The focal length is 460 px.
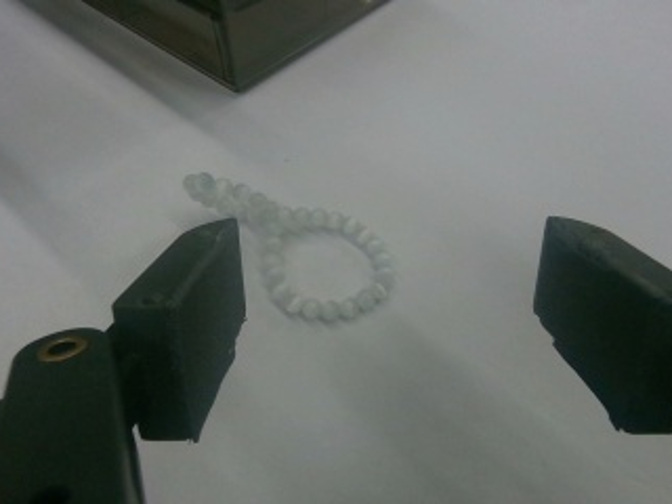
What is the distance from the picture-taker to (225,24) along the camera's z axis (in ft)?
0.571

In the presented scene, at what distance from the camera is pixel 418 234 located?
16.0 centimetres

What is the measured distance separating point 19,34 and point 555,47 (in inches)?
10.38

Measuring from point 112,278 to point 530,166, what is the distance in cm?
15.9

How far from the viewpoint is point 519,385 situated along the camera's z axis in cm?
12.9

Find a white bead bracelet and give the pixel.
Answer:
[307, 257]

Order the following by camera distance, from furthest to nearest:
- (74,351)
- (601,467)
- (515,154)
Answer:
(515,154), (601,467), (74,351)

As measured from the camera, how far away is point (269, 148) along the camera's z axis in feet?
0.598

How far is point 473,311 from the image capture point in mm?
143

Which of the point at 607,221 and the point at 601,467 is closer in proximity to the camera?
the point at 601,467

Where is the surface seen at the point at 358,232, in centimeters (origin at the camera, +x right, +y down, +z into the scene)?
(0.8, -0.7, 15.9)

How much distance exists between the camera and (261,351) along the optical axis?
0.134 meters

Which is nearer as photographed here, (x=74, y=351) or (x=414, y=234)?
(x=74, y=351)

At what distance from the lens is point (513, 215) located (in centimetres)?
16.6

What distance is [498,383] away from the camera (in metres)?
0.130

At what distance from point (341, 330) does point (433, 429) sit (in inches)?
1.50

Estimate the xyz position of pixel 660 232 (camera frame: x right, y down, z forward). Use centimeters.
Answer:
(12.1, -0.7, 16.3)

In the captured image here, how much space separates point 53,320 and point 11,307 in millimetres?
14
